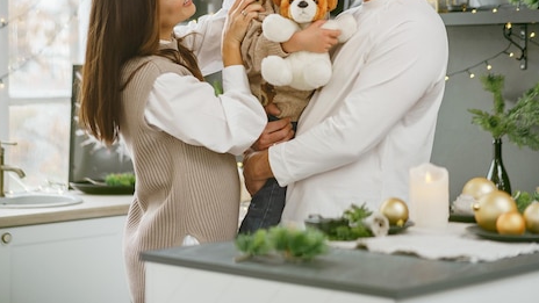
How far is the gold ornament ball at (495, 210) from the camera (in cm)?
213.3
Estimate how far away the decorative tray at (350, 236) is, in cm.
216.6
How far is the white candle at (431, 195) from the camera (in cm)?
227.7
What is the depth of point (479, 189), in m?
2.369
